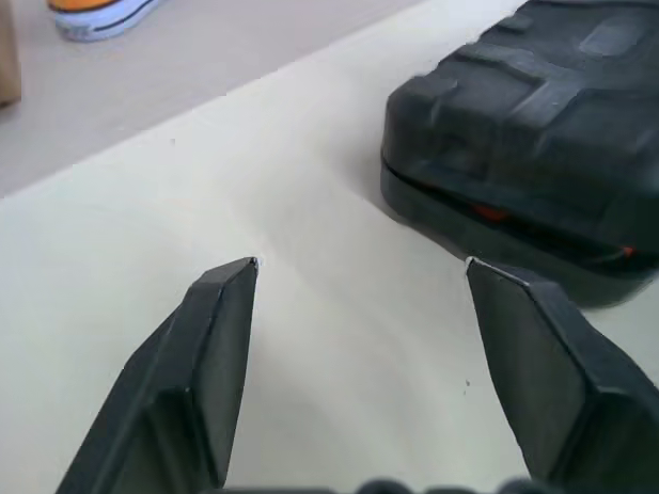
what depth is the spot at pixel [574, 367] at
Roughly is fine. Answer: I'd estimate 6cm.
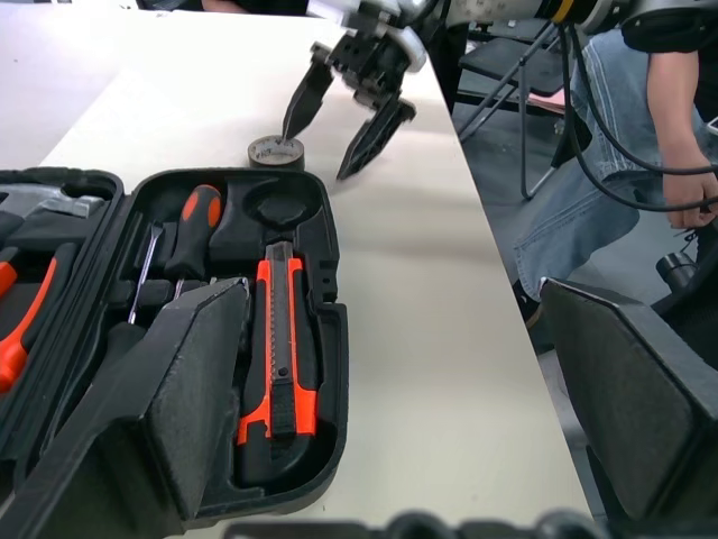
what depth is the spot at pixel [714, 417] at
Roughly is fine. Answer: I'd estimate 6cm.
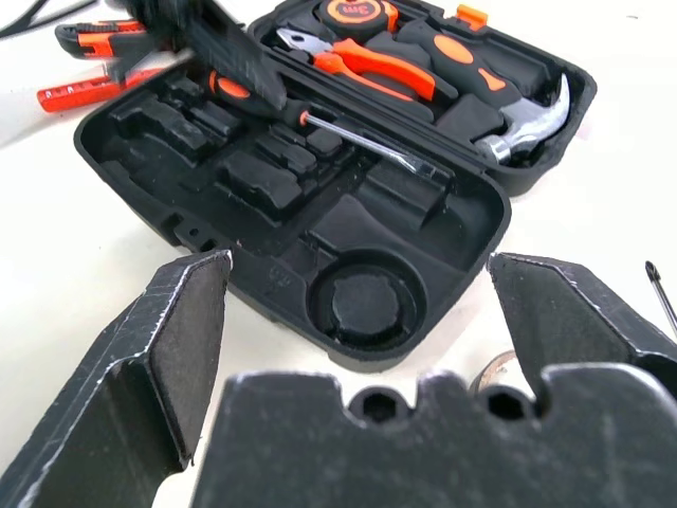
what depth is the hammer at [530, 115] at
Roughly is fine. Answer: I'd estimate 28cm.
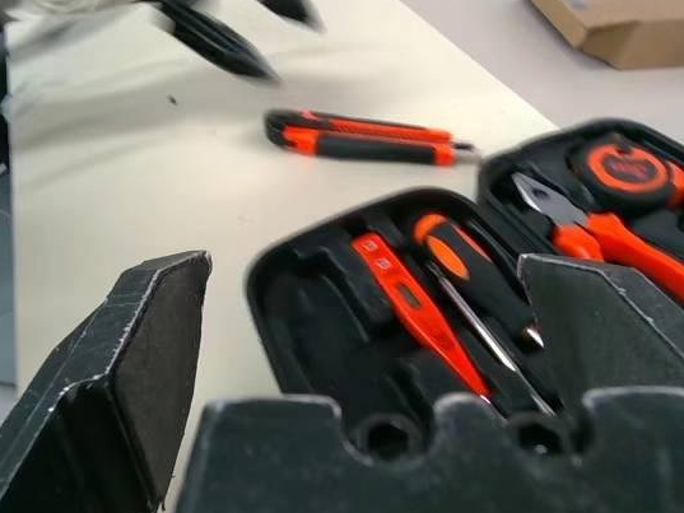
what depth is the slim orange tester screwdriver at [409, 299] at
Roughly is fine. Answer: I'd estimate 25cm.
